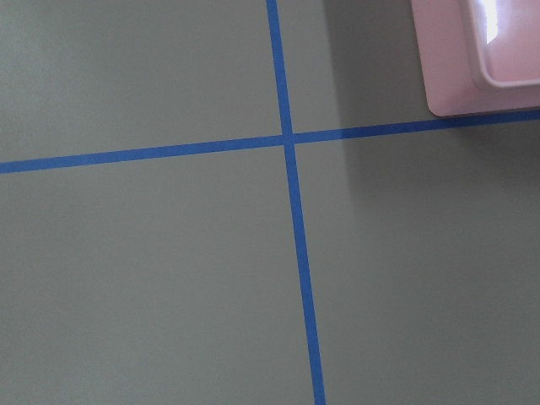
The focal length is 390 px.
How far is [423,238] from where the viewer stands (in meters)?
0.369

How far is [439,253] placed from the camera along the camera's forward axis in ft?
1.210

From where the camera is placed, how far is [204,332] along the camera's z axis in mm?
351

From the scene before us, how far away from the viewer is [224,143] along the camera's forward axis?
1.199 feet

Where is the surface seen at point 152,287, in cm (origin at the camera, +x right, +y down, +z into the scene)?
(-10.6, 7.4, 35.1)

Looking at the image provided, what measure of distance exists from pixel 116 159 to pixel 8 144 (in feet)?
0.320

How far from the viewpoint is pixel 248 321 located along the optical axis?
354mm

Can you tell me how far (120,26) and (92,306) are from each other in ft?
0.850

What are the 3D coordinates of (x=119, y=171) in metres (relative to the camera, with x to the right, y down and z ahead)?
(-0.138, -0.030, 0.358)

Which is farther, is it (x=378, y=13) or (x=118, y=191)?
(x=378, y=13)

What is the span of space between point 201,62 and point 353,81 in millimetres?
146

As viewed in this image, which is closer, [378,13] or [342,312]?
[342,312]

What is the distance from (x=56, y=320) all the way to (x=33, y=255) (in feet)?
0.200

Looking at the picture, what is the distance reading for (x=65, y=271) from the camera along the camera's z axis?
34.8 cm

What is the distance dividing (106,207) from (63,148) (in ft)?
0.222

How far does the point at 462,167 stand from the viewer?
377mm

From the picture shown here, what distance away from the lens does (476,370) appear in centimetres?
36.2

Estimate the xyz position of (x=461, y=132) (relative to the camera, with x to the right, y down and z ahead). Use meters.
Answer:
(0.185, -0.070, 0.379)

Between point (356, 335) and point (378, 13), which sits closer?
point (356, 335)

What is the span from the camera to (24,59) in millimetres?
361

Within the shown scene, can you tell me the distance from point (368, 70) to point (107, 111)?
24.9 cm
